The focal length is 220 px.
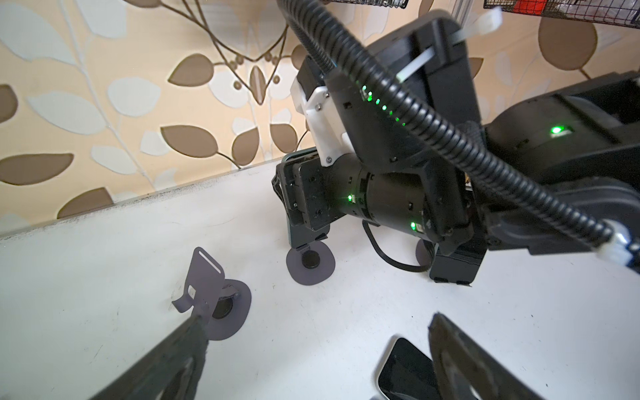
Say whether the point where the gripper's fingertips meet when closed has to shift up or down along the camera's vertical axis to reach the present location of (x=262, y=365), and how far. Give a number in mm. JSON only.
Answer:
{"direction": "down", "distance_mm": 150}

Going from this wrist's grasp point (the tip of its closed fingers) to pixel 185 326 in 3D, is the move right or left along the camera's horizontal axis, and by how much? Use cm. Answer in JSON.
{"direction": "left", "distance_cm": 4.9}

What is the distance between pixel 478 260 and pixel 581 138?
293 millimetres

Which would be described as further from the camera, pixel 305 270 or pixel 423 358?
pixel 305 270

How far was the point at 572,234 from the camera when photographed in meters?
0.093

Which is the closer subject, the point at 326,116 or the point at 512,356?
the point at 326,116

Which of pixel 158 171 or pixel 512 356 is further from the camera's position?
pixel 158 171

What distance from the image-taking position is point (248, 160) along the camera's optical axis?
23.49 inches

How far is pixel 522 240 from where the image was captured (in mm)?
111

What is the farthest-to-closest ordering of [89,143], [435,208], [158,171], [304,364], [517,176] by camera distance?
[158,171]
[89,143]
[304,364]
[435,208]
[517,176]

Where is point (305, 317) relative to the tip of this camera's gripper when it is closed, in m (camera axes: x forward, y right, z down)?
(0.236, -0.020, 0.113)

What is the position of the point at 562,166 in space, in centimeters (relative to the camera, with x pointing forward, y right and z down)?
(9.7, 10.6, -1.4)

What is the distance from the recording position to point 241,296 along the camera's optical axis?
0.347 metres

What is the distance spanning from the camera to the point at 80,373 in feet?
0.908

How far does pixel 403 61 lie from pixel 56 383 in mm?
477

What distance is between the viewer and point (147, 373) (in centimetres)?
6.4

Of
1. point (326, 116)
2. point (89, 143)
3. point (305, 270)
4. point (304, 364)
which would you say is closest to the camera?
point (326, 116)

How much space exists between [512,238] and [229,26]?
1.697ft

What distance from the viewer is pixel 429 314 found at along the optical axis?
0.339 meters

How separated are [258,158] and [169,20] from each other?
11.99 inches

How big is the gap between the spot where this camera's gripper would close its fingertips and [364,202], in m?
0.103

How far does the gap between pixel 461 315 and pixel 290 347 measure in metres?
0.258

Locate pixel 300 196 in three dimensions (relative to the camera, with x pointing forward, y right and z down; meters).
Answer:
(0.217, -0.018, -0.002)

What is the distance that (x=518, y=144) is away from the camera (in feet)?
0.385

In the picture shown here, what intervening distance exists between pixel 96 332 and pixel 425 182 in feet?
1.472

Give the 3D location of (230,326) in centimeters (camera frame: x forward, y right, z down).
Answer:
(31.7, -12.6, 16.9)

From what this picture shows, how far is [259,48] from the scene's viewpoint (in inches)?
18.22
